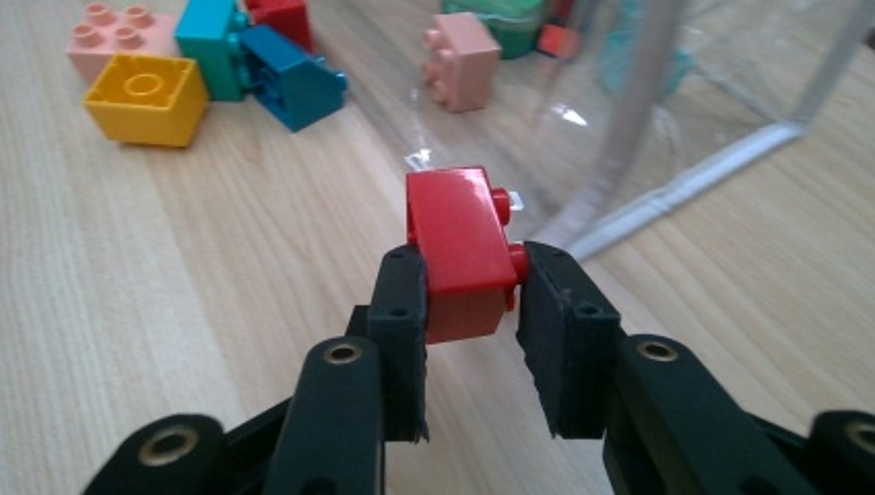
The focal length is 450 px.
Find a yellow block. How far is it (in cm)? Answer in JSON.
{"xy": [143, 102], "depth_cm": 17.5}
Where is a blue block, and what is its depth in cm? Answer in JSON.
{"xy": [300, 87], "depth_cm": 18.4}
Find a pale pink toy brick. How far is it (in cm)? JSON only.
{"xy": [461, 67], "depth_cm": 19.3}
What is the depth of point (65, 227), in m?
0.16
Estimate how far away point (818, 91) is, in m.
0.21
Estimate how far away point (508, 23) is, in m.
0.22
